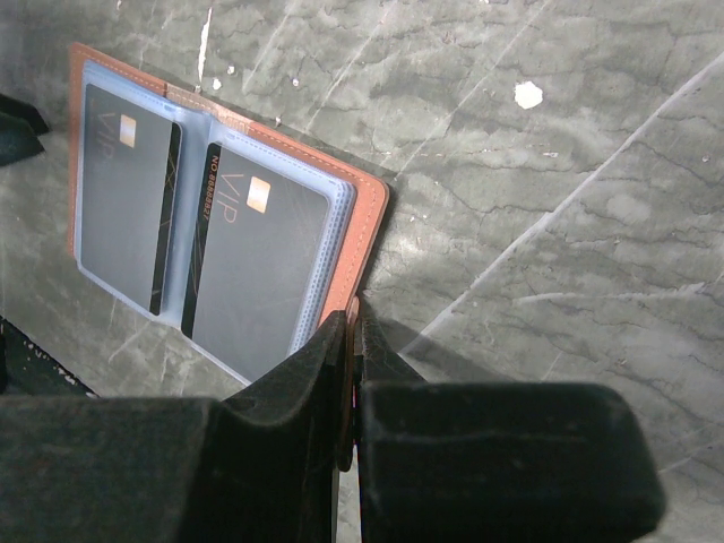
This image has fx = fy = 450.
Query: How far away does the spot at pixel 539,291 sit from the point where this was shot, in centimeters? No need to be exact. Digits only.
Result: 13
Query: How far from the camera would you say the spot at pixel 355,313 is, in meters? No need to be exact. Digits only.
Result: 0.16
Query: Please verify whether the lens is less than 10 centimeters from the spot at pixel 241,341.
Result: No
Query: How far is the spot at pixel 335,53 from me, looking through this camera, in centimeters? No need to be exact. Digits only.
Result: 14
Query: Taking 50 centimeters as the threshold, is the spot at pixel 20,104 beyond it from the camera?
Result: No
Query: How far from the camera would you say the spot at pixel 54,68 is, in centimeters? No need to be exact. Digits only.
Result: 20
